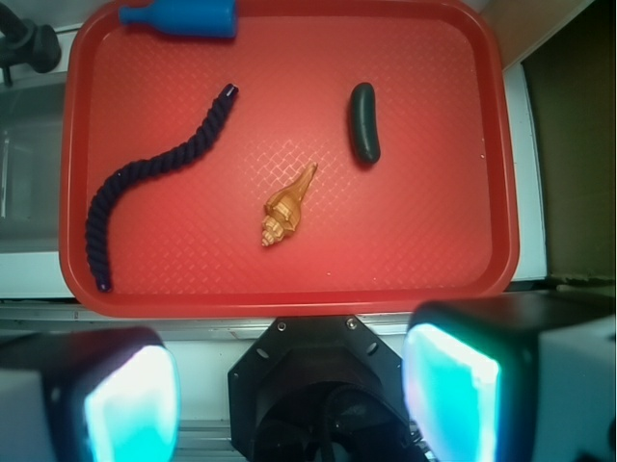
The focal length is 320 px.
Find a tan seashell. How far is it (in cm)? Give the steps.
Location: (286, 207)
Edges: (269, 198), (301, 208)
Size in the image = √((301 − 269)² + (208 − 198)²) = 34 px
Real size ≈ 2.7 cm
Depth = focal length × real size ÷ size in the image = 320 × 2.7 ÷ 34 = 25.4 cm
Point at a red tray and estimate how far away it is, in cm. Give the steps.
Location: (288, 279)
Edges: (63, 158), (511, 158)
Size in the image = 511 − 63 = 448 px
Real size ≈ 40.4 cm
Depth = focal length × real size ÷ size in the image = 320 × 40.4 ÷ 448 = 28.9 cm
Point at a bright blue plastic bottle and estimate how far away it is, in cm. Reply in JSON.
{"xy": [182, 18], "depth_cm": 27.0}
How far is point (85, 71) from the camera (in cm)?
28.1
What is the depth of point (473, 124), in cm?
29.3
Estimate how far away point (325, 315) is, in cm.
27.0
